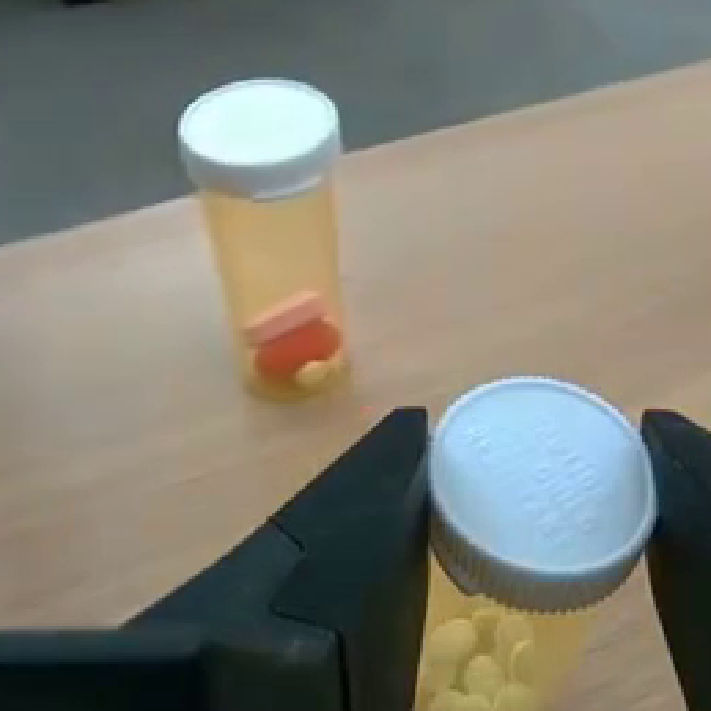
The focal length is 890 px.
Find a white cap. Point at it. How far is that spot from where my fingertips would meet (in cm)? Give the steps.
Where the fingertips would meet: pixel (537, 449), depth ≈ 11.0 cm
White cap: pixel (542, 481), depth ≈ 9.5 cm
Forward = object depth − fingertip depth = 9.5 − 11.0 = -1.5 cm
Right of the fingertips ≈ -0.1 cm
Down from the fingertips ≈ 0.1 cm
Distance = √(forward² + right² + down²) = √((-1.5)² + (-0.1)² + 0.1²) = 1.5 cm
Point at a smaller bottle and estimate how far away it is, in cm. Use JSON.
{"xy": [262, 146], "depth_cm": 14.4}
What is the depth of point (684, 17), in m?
2.277
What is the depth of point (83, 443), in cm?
17.4
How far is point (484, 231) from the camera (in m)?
0.224
